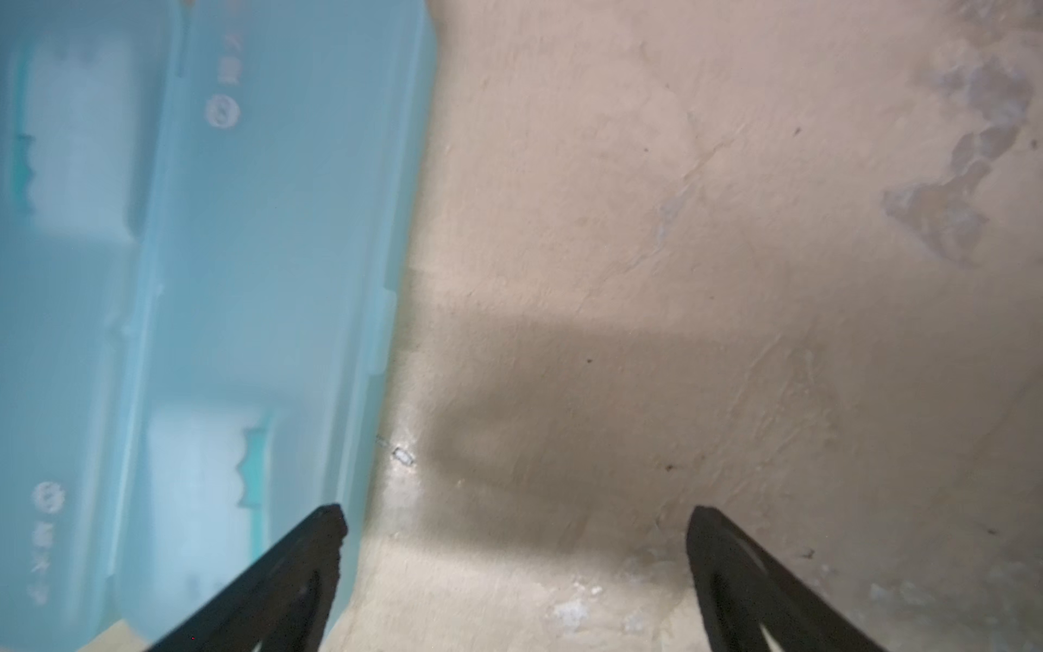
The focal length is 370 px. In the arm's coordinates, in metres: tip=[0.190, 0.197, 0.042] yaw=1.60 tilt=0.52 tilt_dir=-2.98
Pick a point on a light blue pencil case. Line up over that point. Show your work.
Light blue pencil case: at (212, 132)
Where the gripper would land: (523, 488)
Offset right in the picture ≈ -0.097 m
Offset up in the picture ≈ 0.106 m
Picture right, in the arm's axes = (cos(yaw), sin(yaw)) = (cos(1.60), sin(1.60)) = (-0.029, 1.000)
Picture up, in the arm's axes = (-sin(yaw), cos(yaw)) = (-1.000, -0.029)
Move = offset right × picture right + offset up × picture up = -0.097 × (-0.029, 1.000) + 0.106 × (-1.000, -0.029) = (-0.103, -0.100) m
Target = tip + move = (0.190, 0.197) + (-0.103, -0.100) = (0.087, 0.097) m
Distance to move = √((-0.103)² + (-0.100)²) = 0.144 m
Lined up to begin with (within 0.02 m)? 0.144 ≥ 0.02, so no
